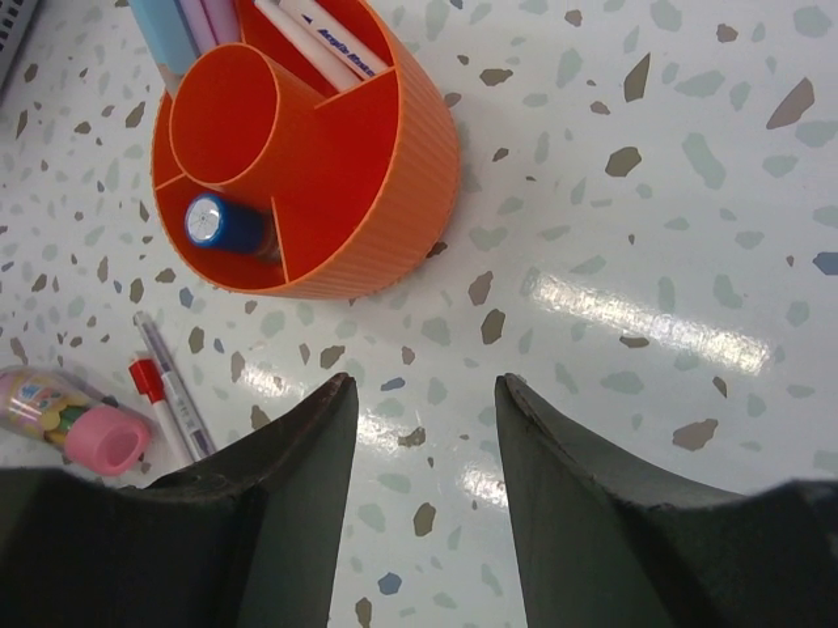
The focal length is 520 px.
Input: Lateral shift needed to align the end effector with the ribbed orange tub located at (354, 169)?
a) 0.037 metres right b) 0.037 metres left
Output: b)
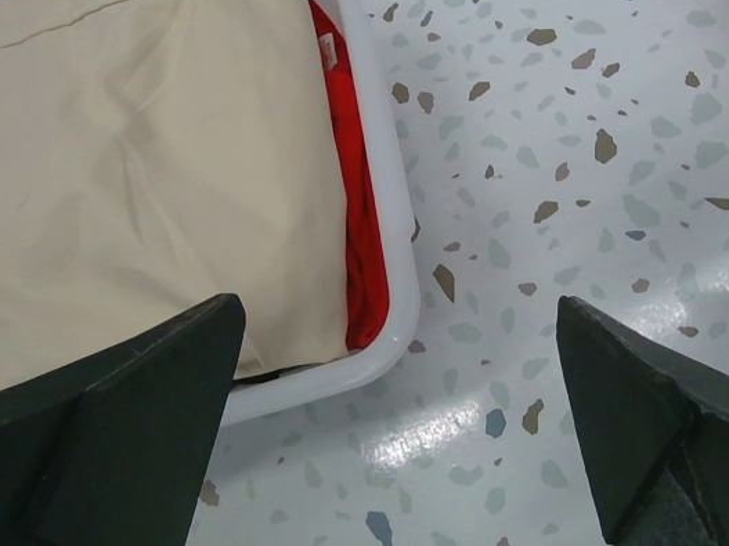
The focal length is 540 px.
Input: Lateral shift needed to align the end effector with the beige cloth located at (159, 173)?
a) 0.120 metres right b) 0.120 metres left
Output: b)
